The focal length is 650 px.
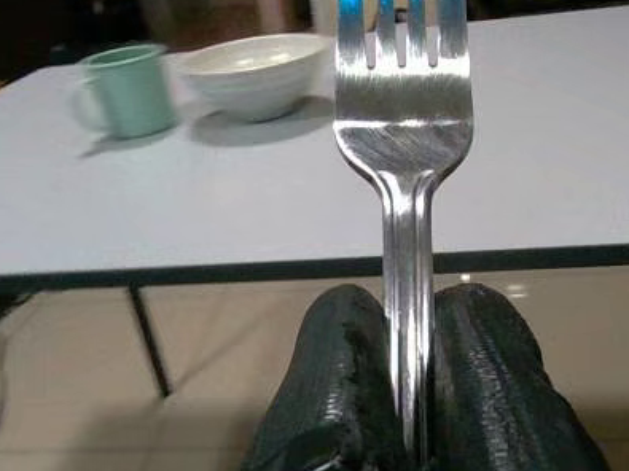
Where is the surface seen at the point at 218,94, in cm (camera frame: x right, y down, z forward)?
(-8.6, -12.7, 60.1)

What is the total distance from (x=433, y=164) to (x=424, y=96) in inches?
0.63

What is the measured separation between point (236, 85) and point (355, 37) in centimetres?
47.4

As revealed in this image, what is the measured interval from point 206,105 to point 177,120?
4.7 centimetres

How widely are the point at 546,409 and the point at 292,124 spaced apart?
56.1 centimetres

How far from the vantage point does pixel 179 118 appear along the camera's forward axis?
0.69m

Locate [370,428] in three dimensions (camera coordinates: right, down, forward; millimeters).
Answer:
(5, 19, 61)

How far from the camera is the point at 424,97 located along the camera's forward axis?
0.398ft

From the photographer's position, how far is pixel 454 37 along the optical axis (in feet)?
0.41

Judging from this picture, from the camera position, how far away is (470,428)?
0.209ft

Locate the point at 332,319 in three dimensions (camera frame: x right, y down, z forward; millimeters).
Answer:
(2, 11, 82)

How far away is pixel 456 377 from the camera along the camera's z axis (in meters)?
0.07

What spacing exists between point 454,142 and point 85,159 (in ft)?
1.81

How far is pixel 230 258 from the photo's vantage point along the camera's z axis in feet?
1.28

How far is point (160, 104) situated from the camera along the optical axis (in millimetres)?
656

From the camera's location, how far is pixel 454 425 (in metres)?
0.07

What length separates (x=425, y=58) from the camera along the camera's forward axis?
124 mm
